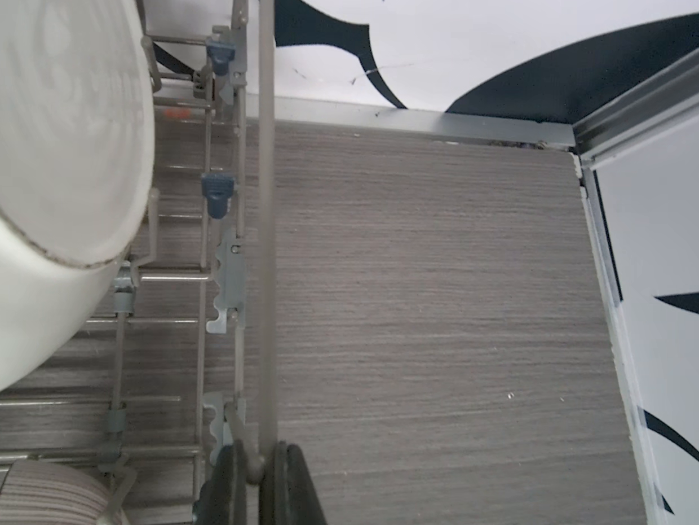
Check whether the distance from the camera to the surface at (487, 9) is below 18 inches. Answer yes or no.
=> yes
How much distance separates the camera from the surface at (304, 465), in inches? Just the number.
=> 3.4
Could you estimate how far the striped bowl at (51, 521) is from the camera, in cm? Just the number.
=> 11.9
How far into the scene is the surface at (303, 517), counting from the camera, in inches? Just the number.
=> 2.8
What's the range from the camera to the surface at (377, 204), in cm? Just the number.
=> 30.9
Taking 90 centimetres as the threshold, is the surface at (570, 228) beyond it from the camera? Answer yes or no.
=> no
